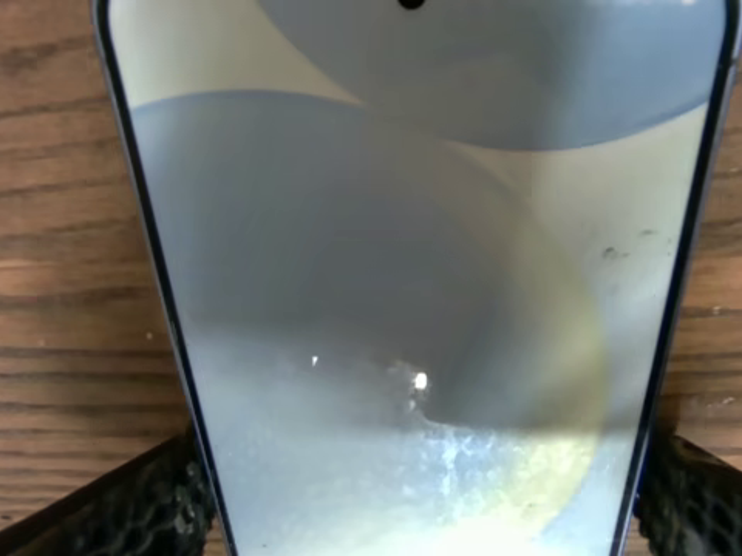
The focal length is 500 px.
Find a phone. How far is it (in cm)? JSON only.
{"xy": [421, 164], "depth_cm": 6.5}
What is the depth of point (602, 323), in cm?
7.6
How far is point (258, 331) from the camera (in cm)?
7.6
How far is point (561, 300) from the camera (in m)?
0.074
